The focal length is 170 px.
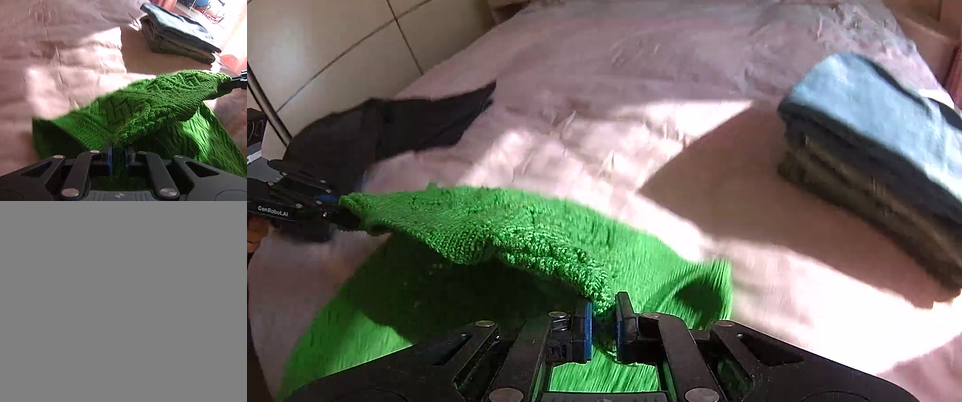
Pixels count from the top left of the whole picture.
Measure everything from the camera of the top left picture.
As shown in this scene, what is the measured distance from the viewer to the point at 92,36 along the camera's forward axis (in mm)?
508

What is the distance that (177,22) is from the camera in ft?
1.93

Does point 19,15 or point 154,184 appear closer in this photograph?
point 154,184

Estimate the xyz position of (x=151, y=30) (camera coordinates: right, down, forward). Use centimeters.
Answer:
(9.9, -25.0, 56.1)

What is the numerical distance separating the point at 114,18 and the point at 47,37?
0.32 meters

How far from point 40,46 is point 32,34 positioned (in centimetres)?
7.6

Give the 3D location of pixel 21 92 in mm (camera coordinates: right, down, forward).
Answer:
(-211, -18, 308)

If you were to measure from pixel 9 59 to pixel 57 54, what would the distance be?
0.13 m

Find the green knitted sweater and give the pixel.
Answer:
(145, 104)

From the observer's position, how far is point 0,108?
0.27 m

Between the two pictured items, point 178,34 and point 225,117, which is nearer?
point 225,117

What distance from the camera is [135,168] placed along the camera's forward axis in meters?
0.10

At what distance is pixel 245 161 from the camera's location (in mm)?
326

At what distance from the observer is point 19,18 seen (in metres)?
0.47

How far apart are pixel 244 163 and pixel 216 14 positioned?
6.283 ft

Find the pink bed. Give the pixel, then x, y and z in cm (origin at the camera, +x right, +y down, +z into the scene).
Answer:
(55, 50), at (-18.5, -13.8, 42.4)

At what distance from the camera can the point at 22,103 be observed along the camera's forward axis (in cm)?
29.2

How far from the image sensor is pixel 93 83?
0.39m

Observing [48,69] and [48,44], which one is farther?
[48,44]
